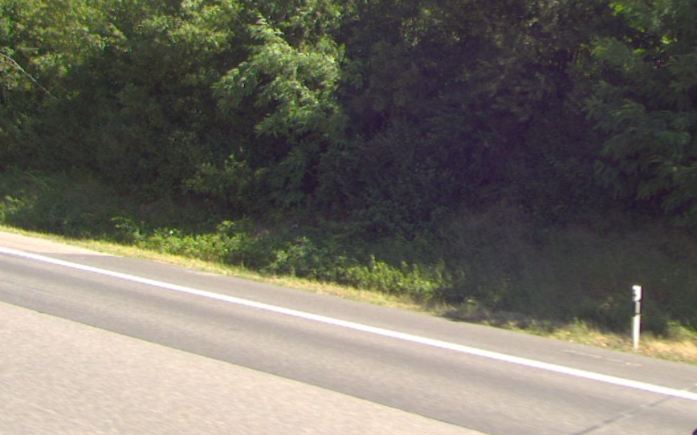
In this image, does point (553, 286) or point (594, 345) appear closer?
point (594, 345)

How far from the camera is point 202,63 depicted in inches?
958

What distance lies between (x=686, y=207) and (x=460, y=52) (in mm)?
7914

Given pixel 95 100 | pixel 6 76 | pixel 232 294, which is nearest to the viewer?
pixel 232 294

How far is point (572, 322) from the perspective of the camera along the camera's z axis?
14.9 meters

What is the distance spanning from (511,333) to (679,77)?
7218 mm

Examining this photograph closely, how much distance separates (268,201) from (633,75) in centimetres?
1133

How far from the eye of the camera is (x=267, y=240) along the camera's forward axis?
20.2m

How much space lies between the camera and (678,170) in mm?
16215

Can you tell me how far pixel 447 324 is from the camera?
44.0 ft

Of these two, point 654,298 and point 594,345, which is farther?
point 654,298

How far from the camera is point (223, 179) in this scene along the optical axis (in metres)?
23.6

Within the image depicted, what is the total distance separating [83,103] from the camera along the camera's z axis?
99.7 feet

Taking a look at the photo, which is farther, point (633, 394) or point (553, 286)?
point (553, 286)

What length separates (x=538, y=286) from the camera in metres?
16.7

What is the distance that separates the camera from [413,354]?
9821 mm

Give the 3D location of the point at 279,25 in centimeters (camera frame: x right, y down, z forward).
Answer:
(-201, -557, 2441)

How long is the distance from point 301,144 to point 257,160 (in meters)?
1.39

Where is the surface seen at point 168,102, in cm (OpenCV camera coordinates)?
(-578, -362, 2700)

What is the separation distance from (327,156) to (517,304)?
9.02 meters

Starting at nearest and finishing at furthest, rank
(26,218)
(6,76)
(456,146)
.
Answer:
(456,146) < (26,218) < (6,76)

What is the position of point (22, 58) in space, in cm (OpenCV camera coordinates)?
(-1315, -625, 3458)

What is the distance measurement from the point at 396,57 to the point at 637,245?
8263 mm
